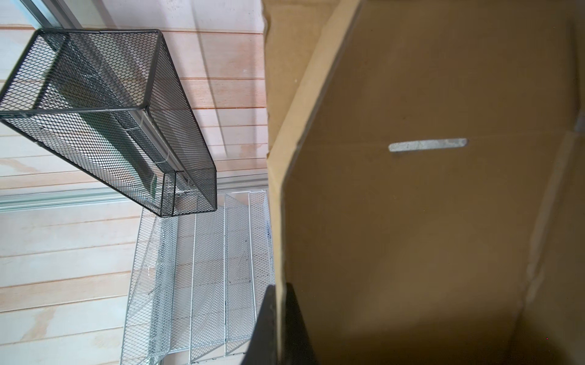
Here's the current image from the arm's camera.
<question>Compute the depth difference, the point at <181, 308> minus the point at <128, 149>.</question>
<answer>20.1 cm</answer>
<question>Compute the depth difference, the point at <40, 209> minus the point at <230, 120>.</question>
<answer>15.1 cm</answer>
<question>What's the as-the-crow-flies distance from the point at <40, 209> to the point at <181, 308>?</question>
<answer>50.6 cm</answer>
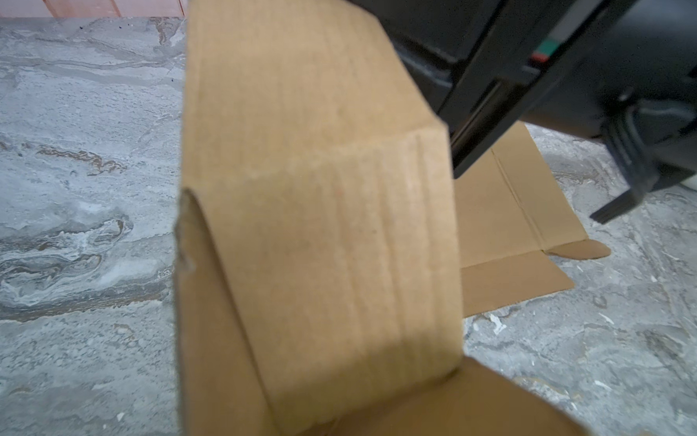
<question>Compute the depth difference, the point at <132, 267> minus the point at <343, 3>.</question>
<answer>11.2 cm</answer>
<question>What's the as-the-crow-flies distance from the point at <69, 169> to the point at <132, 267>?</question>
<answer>10.9 cm</answer>
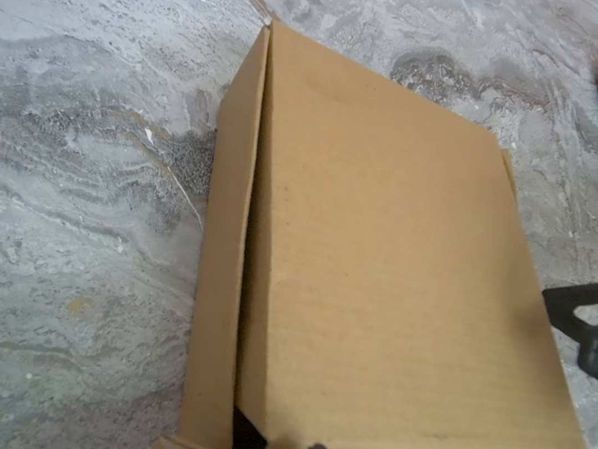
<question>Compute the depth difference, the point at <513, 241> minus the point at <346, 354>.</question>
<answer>8.2 cm</answer>
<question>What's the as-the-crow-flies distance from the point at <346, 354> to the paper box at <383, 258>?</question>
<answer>4.1 cm</answer>
